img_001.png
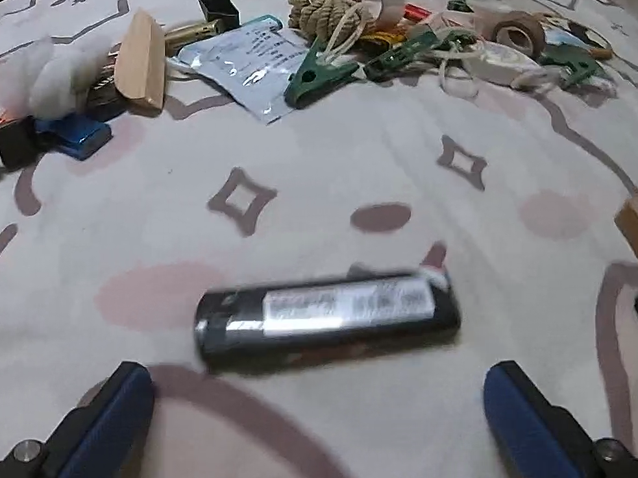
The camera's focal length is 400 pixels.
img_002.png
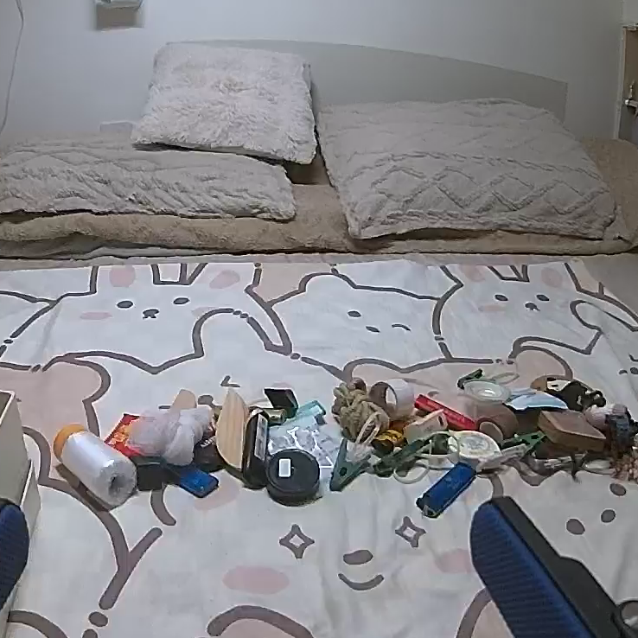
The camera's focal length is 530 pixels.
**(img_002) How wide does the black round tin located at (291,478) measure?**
0.047 metres

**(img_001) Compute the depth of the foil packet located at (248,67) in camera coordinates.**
0.207 metres

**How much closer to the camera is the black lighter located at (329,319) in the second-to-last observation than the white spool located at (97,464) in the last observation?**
0.324 metres

